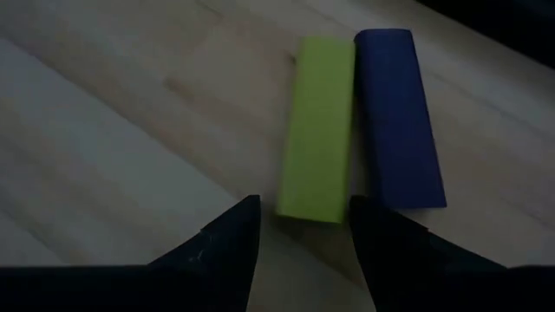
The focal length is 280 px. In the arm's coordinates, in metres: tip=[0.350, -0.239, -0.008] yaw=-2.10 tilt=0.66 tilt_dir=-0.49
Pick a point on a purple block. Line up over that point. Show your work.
Purple block: at (398, 117)
Going straight down, the gripper lands at: (306, 205)
Error right in the image ≈ 0.035 m
Error up in the image ≈ 0.031 m
Image right, in the arm's axes = (cos(yaw), sin(yaw)) = (cos(-2.10), sin(-2.10)) = (-0.505, -0.863)
Image up, in the arm's axes = (-sin(yaw), cos(yaw)) = (0.863, -0.505)
Move = error right × image right + error up × image up = 0.035 × (-0.505, -0.863) + 0.031 × (0.863, -0.505) = (0.009, -0.046) m
Goal = tip + move = (0.350, -0.239) + (0.009, -0.046) = (0.359, -0.285) m
Length of the move = √(0.009² + (-0.046)²) = 0.047 m
Lined up to begin with (within 0.02 m)? 0.047 ≥ 0.02, so no
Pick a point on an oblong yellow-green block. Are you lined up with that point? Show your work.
Oblong yellow-green block: at (318, 130)
Going straight down, the gripper lands at: (306, 205)
Error right in the image ≈ 0.005 m
Error up in the image ≈ 0.026 m
Image right, in the arm's axes = (cos(yaw), sin(yaw)) = (cos(-2.10), sin(-2.10)) = (-0.505, -0.863)
Image up, in the arm's axes = (-sin(yaw), cos(yaw)) = (0.863, -0.505)
Move = error right × image right + error up × image up = 0.005 × (-0.505, -0.863) + 0.026 × (0.863, -0.505) = (0.020, -0.017) m
Goal = tip + move = (0.350, -0.239) + (0.020, -0.017) = (0.370, -0.256) m
Length of the move = √(0.020² + (-0.017)²) = 0.026 m
Lined up (within 0.02 m)? 0.026 ≥ 0.02, so no
